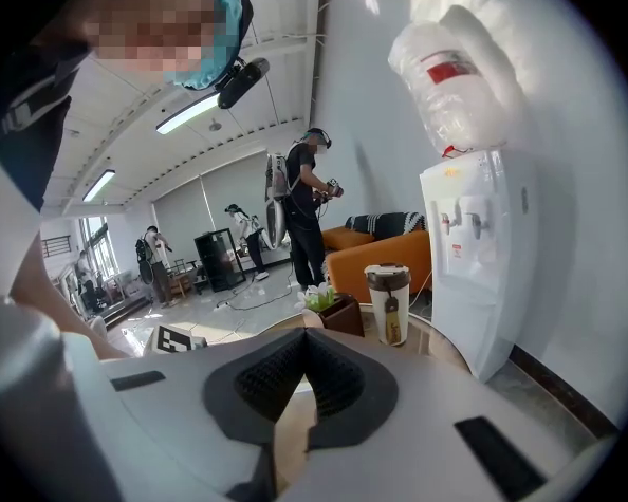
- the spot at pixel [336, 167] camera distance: 2.35 meters
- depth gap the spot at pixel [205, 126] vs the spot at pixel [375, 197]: 0.54 meters
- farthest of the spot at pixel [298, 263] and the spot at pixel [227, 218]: the spot at pixel [227, 218]
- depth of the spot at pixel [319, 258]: 1.43 meters
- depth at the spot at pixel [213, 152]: 2.84 meters
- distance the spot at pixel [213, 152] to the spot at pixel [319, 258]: 3.47 meters
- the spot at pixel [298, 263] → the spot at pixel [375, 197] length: 1.02 meters
